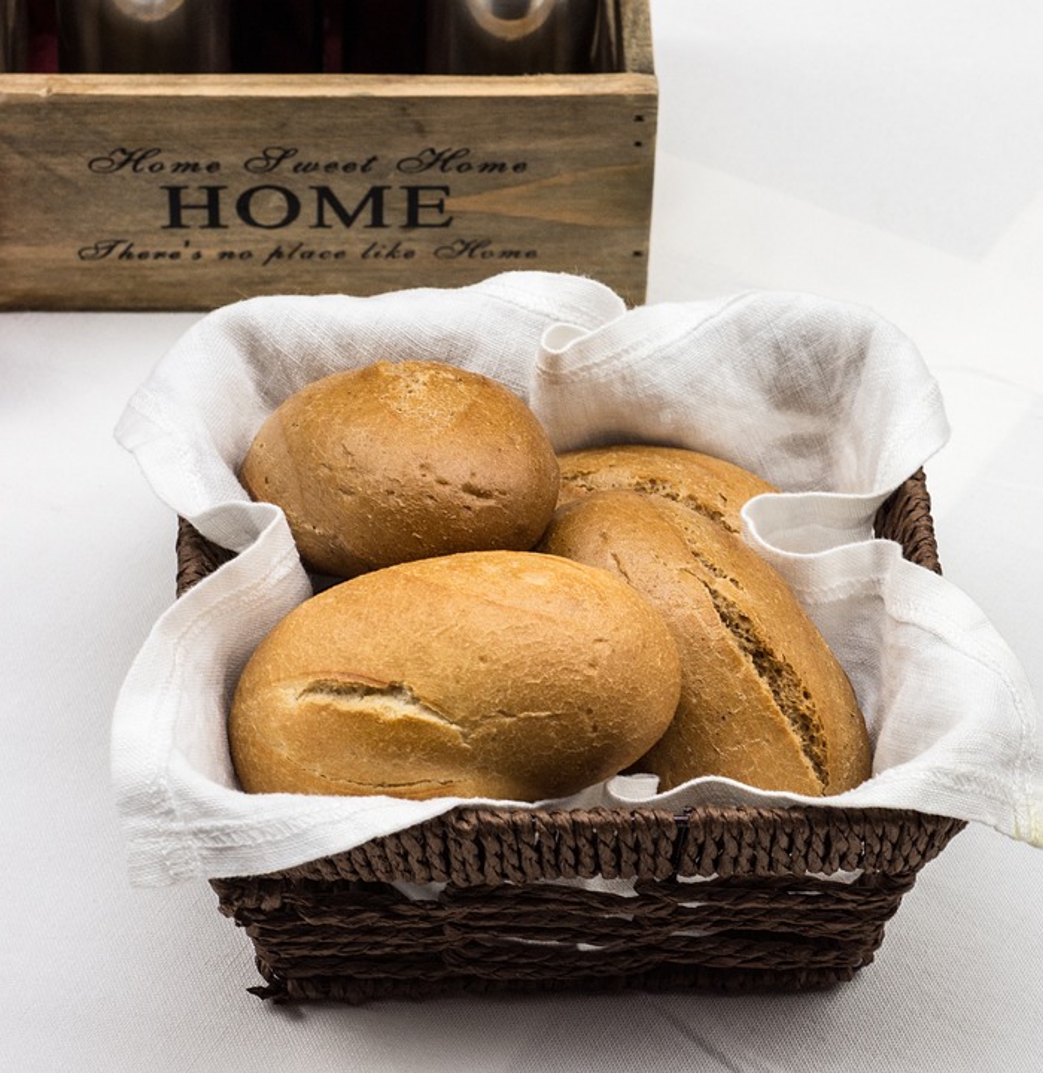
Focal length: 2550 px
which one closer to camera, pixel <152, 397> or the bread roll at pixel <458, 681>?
the bread roll at pixel <458, 681>

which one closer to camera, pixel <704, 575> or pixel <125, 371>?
pixel <704, 575>

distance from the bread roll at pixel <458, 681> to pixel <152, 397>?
around 6.5 in

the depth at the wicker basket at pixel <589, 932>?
around 25.5 in

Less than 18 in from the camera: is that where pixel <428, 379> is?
nope

